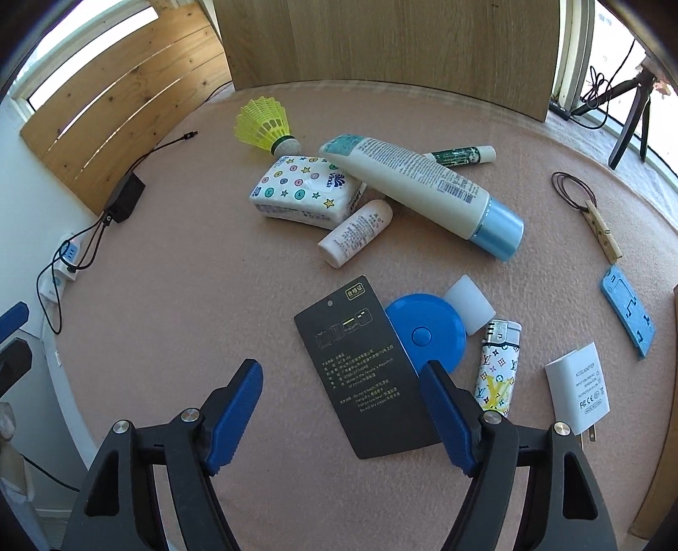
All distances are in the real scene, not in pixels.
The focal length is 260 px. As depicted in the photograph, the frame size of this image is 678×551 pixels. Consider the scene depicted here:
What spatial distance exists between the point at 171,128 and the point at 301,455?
59.1 centimetres

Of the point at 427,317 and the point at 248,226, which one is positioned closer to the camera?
the point at 427,317

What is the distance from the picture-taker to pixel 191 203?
23.7 centimetres

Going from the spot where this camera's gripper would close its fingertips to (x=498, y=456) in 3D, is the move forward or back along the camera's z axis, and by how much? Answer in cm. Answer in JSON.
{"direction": "back", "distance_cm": 7.7}

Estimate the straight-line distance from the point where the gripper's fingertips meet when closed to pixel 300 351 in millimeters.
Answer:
34

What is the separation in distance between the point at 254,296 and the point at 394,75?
1.146 feet

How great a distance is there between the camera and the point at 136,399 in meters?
0.159

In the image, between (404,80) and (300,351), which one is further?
(404,80)

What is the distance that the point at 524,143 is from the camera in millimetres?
191

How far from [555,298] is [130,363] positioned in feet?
1.121

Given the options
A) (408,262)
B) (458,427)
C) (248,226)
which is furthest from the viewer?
(248,226)

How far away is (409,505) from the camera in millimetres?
105

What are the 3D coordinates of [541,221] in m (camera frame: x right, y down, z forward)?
(0.158, -0.057, 0.155)

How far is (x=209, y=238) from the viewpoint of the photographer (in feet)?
0.679

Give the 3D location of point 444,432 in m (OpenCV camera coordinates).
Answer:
(0.037, 0.050, 0.079)

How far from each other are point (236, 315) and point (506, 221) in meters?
0.185

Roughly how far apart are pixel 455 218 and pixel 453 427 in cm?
11.3

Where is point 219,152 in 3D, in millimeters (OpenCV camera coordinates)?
(-152, -178, 270)

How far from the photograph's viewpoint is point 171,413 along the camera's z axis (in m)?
0.150

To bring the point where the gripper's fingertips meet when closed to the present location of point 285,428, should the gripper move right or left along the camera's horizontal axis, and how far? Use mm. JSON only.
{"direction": "left", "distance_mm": 33}

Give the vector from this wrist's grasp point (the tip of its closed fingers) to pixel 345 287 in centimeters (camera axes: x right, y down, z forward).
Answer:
(0.2, -4.0, 1.8)

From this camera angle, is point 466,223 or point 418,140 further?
point 418,140

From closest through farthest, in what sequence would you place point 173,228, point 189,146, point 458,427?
point 458,427
point 173,228
point 189,146

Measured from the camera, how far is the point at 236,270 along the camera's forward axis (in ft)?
0.611

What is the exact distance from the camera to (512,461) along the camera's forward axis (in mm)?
49

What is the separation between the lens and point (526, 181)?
17.2 centimetres

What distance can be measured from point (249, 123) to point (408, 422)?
0.276m
